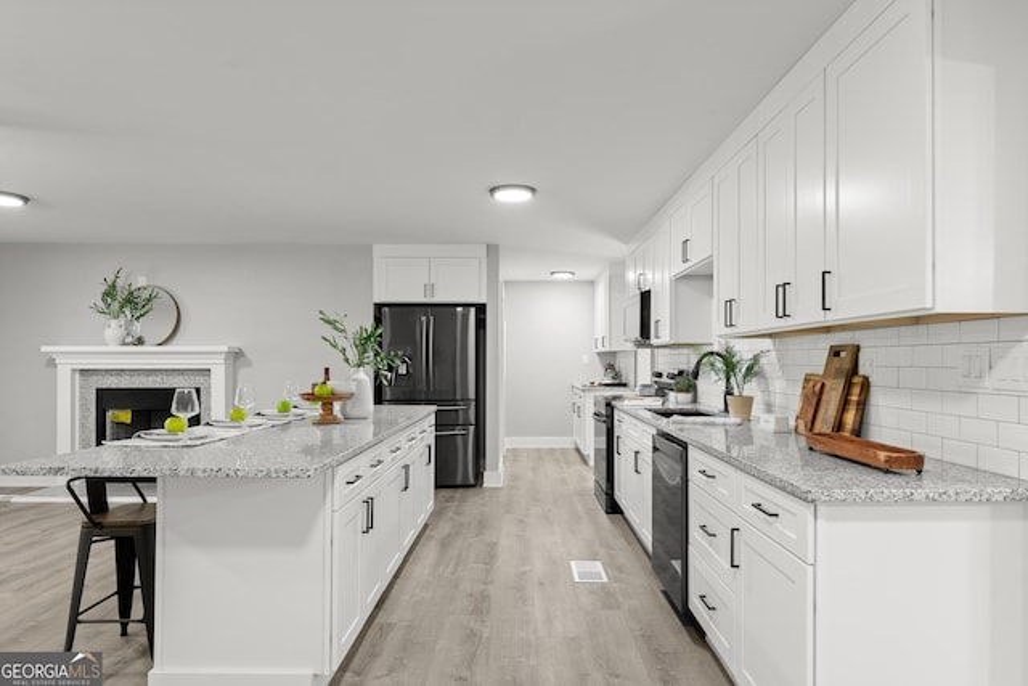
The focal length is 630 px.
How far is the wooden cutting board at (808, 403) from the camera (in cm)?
284.6
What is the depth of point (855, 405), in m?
2.566
